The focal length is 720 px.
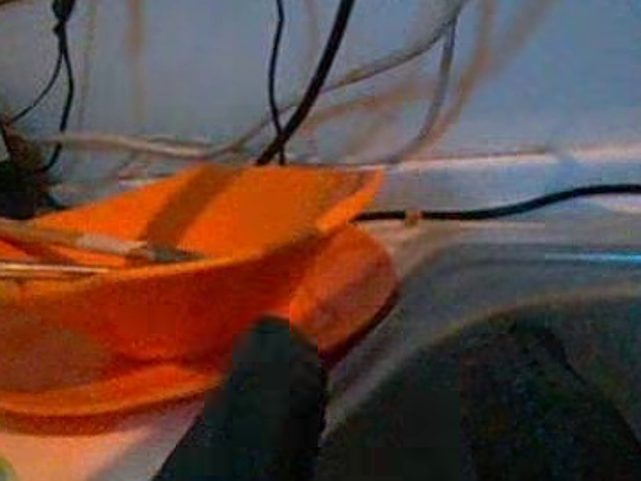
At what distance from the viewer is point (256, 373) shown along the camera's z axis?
92 mm

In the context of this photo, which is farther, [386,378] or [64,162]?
[64,162]

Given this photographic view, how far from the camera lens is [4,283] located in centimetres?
28.4

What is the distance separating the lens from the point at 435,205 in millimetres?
477

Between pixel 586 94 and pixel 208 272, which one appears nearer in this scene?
pixel 208 272

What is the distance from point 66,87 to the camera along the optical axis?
635 millimetres

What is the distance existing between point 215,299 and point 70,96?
41.8cm

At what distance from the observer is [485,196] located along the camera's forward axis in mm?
457

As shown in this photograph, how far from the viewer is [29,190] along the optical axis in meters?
0.66

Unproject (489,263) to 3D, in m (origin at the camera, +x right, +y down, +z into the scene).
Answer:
(0.092, 0.013, 0.389)

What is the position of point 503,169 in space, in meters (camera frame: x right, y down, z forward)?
(0.114, -0.044, 0.450)

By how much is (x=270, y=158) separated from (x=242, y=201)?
0.04m

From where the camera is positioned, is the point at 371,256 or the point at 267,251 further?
the point at 371,256

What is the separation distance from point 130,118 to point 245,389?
55.2 centimetres

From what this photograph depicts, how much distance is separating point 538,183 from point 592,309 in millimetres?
122

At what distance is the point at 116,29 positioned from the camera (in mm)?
589

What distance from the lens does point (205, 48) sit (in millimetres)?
538
